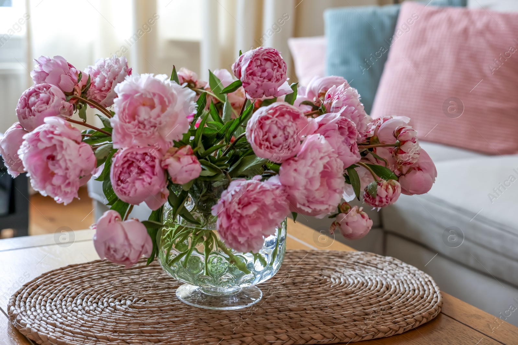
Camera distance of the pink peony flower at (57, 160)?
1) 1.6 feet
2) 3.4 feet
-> 2) 3.4 feet
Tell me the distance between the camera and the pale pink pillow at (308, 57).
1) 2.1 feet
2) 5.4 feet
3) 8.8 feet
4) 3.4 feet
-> 3) 8.8 feet
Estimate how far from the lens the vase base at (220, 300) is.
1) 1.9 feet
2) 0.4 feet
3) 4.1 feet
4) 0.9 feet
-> 3) 4.1 feet
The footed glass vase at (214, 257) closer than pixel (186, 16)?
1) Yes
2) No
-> 1) Yes
